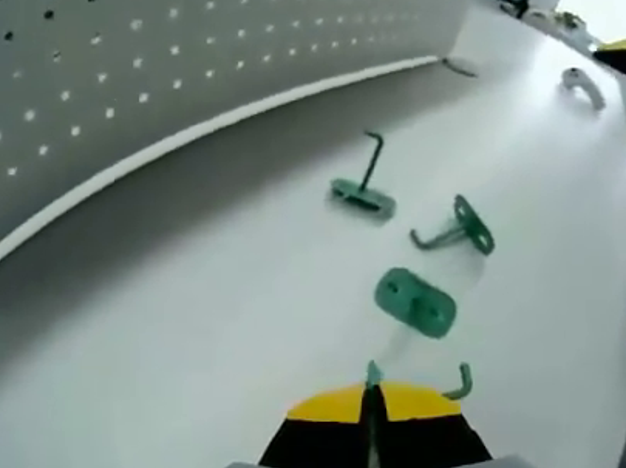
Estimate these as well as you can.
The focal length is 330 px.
Input: What's the camera's distance to the point at (572,306)?
Output: 6.7 inches
Input: Guess how far the green hook at (466,382) is from the lens.
Output: 5.5 inches
Input: Camera-wise, the point at (535,136) or the point at (308,10), which is closer?
Output: the point at (308,10)
Input: The point at (391,5) — depth?
Output: 10.8 inches
Input: What's the distance to the point at (204,369) from the camera position?
Output: 5.4 inches
Input: The point at (286,111): how much farther than the point at (340,308)?
Output: 4.3 inches
